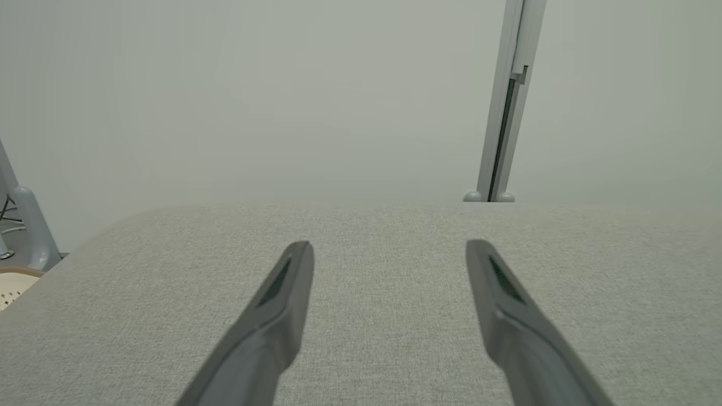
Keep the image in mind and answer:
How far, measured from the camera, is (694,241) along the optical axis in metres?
0.389

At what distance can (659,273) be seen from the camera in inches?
13.01

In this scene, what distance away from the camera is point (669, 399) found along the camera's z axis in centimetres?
21.6

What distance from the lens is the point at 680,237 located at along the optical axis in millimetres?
395

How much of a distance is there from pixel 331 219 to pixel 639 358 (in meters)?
0.324

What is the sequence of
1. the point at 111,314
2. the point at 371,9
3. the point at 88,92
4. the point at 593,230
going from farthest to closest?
the point at 88,92
the point at 371,9
the point at 593,230
the point at 111,314

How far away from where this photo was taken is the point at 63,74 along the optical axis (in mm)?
768

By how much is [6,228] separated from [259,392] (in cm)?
136.3

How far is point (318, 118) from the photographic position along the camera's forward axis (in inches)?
31.00

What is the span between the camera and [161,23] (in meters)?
0.724

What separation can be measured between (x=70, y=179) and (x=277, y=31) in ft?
1.820

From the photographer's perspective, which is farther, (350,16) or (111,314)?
(350,16)

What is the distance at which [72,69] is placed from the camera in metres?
0.763

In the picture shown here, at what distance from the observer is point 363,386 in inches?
9.35

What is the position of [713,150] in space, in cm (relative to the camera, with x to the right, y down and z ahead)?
(77.3, -11.8, 76.1)

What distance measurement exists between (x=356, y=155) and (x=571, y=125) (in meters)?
0.451

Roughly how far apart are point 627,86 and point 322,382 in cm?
81.1

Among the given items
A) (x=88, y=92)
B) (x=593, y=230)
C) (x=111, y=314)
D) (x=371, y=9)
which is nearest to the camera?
(x=111, y=314)

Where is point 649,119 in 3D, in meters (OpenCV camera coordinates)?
(0.599, -0.176, 0.745)

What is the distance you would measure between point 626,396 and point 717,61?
0.814 metres

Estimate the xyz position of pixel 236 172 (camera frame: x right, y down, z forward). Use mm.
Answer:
(-263, -64, 845)

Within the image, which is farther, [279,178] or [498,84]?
[279,178]

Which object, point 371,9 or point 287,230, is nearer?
point 287,230
